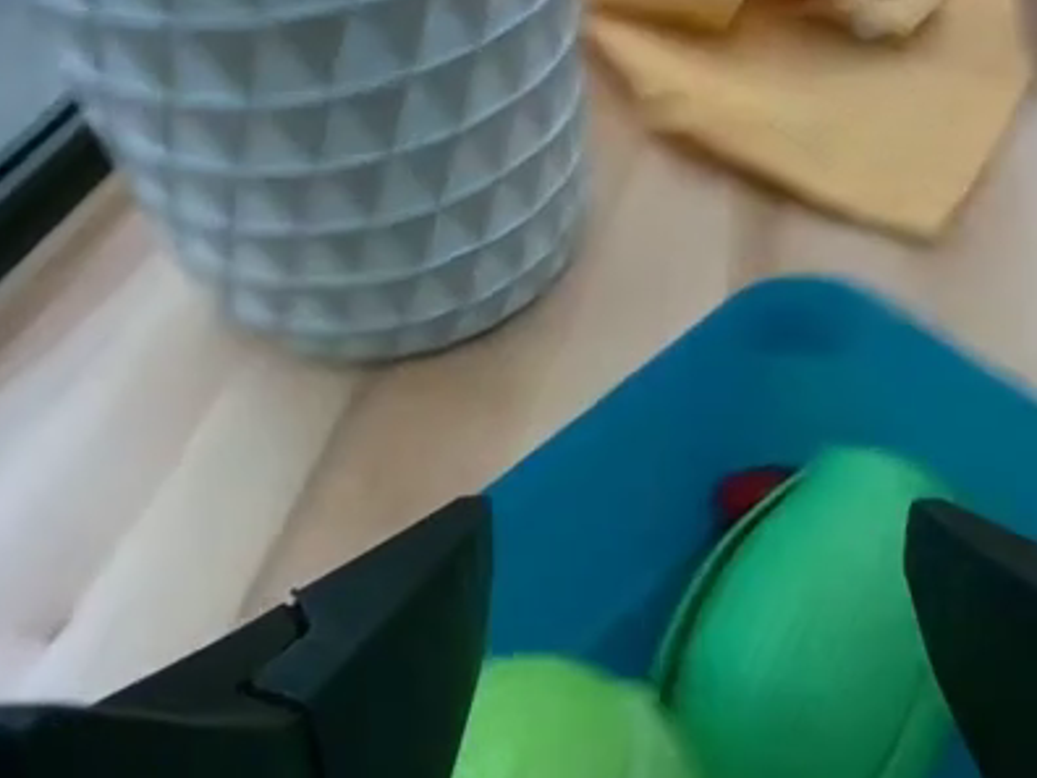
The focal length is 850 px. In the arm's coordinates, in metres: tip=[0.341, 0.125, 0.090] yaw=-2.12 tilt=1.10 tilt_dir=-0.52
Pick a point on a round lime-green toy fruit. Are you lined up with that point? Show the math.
Round lime-green toy fruit: at (574, 771)
Going straight down, the gripper lands at: (700, 759)
Error right in the picture: about -0.023 m
Error up in the picture: about -0.008 m
Picture right, in the arm's axes = (cos(yaw), sin(yaw)) = (cos(-2.12), sin(-2.12)) = (-0.522, -0.853)
Picture up, in the arm's axes = (-sin(yaw), cos(yaw)) = (0.853, -0.522)
Move = error right * picture right + error up * picture up = -0.023 * (-0.522, -0.853) + (-0.008) * (0.853, -0.522) = (0.005, 0.024) m
New position = tip + move = (0.341, 0.125) + (0.005, 0.024) = (0.346, 0.149) m
Length of the move = sqrt(0.005^2 + 0.024^2) = 0.025 m
Lined up (within 0.02 m)? 0.025 >= 0.02, so no
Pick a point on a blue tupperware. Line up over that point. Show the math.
Blue tupperware: at (807, 368)
Going straight down, the gripper lands at: (700, 759)
Error right in the picture: about 0.034 m
Error up in the picture: about 0.097 m
Picture right, in the arm's axes = (cos(yaw), sin(yaw)) = (cos(-2.12), sin(-2.12)) = (-0.522, -0.853)
Picture up, in the arm's axes = (-sin(yaw), cos(yaw)) = (0.853, -0.522)
Move = error right * picture right + error up * picture up = 0.034 * (-0.522, -0.853) + 0.097 * (0.853, -0.522) = (0.065, -0.080) m
New position = tip + move = (0.341, 0.125) + (0.065, -0.080) = (0.406, 0.045) m
Length of the move = sqrt(0.065^2 + (-0.080)^2) = 0.103 m
Lined up before the move (within 0.02 m)? 0.103 >= 0.02, so no
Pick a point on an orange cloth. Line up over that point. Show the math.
Orange cloth: at (807, 24)
Going straight down, the gripper lands at: (700, 759)
Error right in the picture: about 0.065 m
Error up in the picture: about 0.309 m
Picture right, in the arm's axes = (cos(yaw), sin(yaw)) = (cos(-2.12), sin(-2.12)) = (-0.522, -0.853)
Picture up, in the arm's axes = (-sin(yaw), cos(yaw)) = (0.853, -0.522)
Move = error right * picture right + error up * picture up = 0.065 * (-0.522, -0.853) + 0.309 * (0.853, -0.522) = (0.230, -0.217) m
New position = tip + move = (0.341, 0.125) + (0.230, -0.217) = (0.571, -0.092) m
Length of the move = sqrt(0.230^2 + (-0.217)^2) = 0.316 m
Lined up before the move (within 0.02 m)? 0.316 >= 0.02, so no
